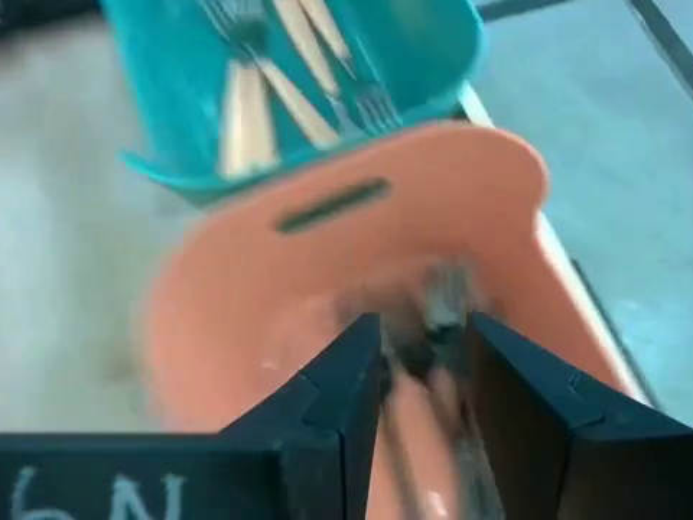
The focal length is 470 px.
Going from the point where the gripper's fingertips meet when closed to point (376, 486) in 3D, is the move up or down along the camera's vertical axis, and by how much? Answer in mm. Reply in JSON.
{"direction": "down", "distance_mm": 108}

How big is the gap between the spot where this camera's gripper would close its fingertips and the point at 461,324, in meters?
0.176

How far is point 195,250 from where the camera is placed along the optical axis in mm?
192

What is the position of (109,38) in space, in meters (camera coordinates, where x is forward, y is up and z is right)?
(0.376, 0.171, -0.182)

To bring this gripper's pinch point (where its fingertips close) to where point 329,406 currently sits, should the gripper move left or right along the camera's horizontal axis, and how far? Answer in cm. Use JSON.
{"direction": "left", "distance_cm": 2.3}

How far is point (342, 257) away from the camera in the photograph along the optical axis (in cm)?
26.2

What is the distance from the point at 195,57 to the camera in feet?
1.189

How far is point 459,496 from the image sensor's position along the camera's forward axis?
0.254m

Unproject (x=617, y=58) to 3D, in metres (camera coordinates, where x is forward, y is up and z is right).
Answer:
(1.019, 0.464, 0.623)

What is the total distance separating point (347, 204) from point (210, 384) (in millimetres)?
100

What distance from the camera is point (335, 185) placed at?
20.3 centimetres

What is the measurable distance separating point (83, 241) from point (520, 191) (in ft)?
0.910

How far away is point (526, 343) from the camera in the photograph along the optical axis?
0.085 metres

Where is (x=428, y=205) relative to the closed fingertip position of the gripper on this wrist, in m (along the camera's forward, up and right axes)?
(0.126, 0.046, 0.021)

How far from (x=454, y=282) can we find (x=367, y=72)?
16.8 centimetres

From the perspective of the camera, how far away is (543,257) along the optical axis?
8.86 inches

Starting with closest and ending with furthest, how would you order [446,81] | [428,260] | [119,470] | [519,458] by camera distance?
1. [119,470]
2. [519,458]
3. [446,81]
4. [428,260]

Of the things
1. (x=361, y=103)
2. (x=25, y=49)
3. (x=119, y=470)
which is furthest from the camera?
(x=25, y=49)

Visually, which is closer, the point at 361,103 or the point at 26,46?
the point at 361,103

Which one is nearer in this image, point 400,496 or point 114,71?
point 400,496

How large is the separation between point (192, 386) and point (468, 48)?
19.4 cm

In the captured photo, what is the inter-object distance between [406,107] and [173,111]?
0.507ft

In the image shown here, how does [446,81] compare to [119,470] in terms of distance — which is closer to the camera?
[119,470]

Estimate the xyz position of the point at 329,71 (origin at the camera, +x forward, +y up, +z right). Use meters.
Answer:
(0.338, 0.135, -0.011)

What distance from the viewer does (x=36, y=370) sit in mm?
298

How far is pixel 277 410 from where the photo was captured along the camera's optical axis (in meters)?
0.064

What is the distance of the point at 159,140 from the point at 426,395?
0.209 m
